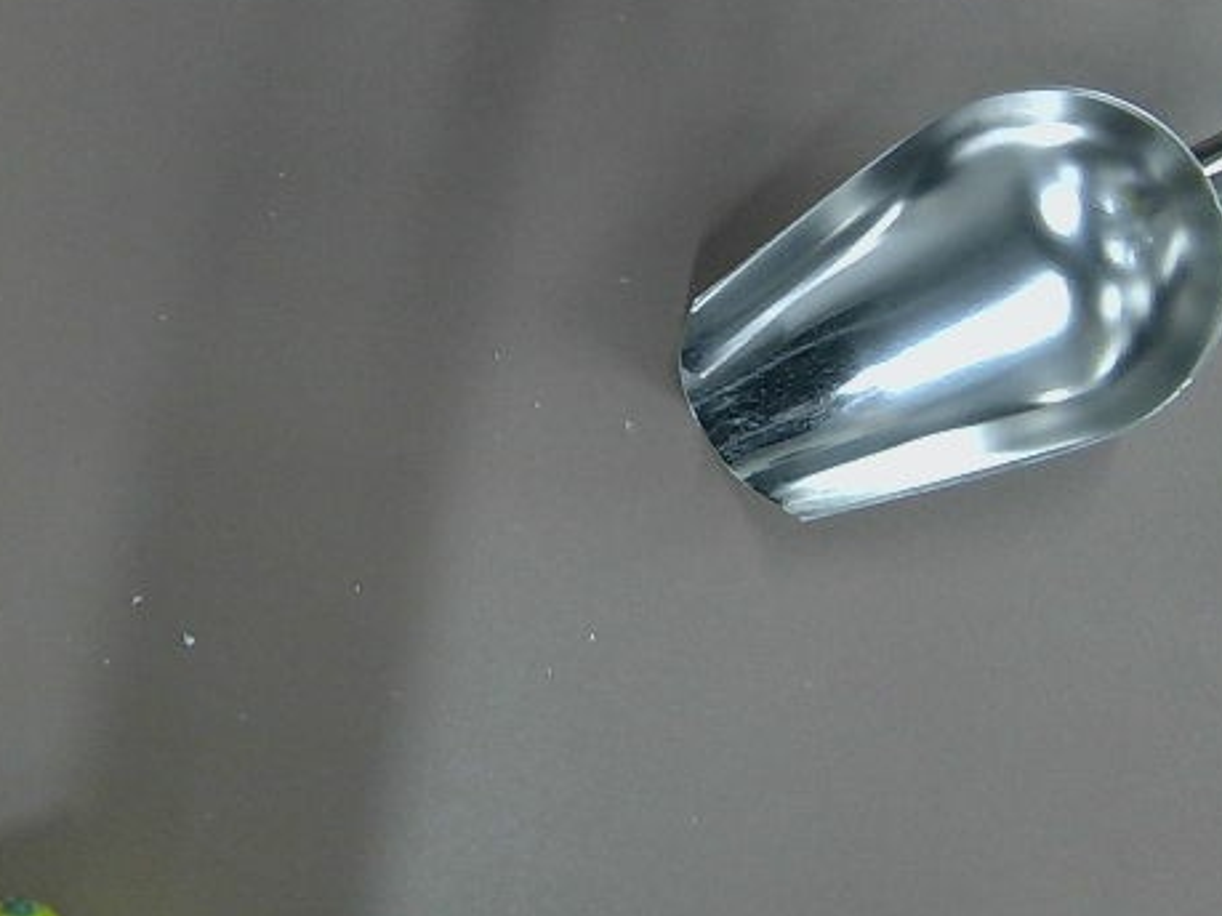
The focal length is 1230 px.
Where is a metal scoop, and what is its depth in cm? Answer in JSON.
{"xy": [1013, 286], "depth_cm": 34.4}
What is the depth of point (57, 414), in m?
0.361
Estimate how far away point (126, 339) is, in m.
0.361
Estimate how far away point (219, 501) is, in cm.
36.1
